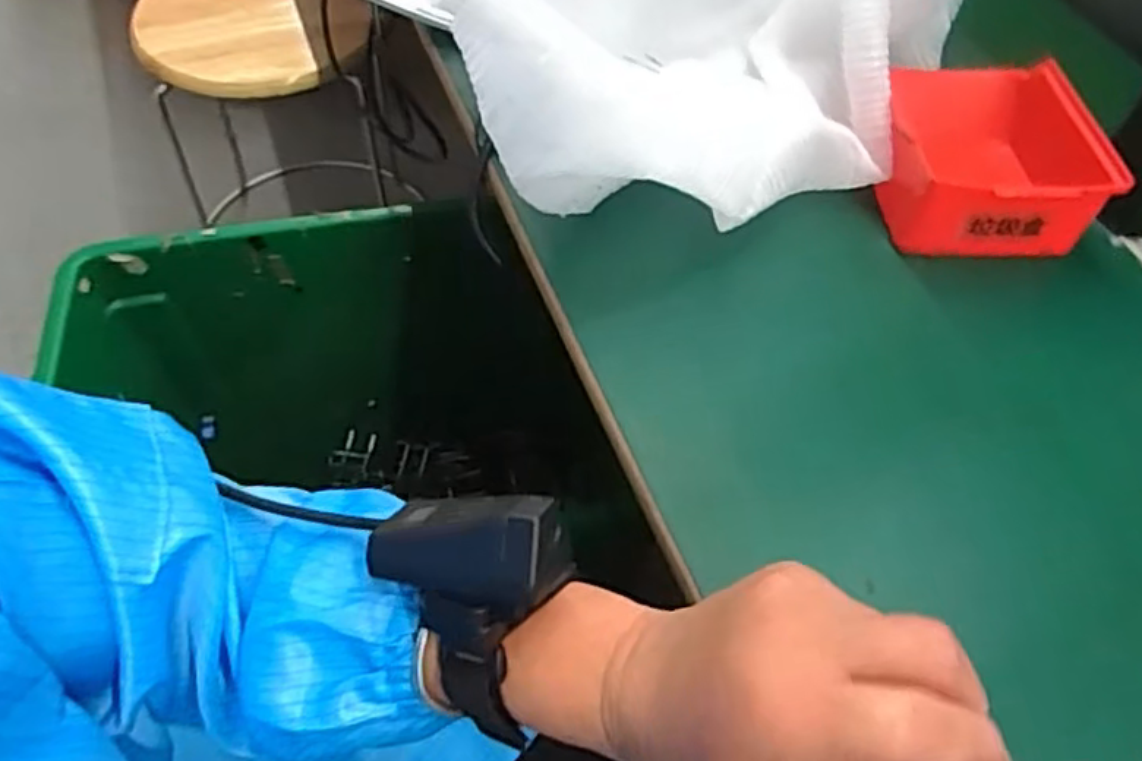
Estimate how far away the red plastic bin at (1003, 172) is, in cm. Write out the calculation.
Opposite edges: (875, 186), (1132, 186)
Physical size ≈ 15.9 cm
Apparent size = 1132 - 875 = 257 px
Focal length ≈ 870 px
Depth = focal length · physical size / apparent size = 870 · 15.9 / 257 = 53.8 cm
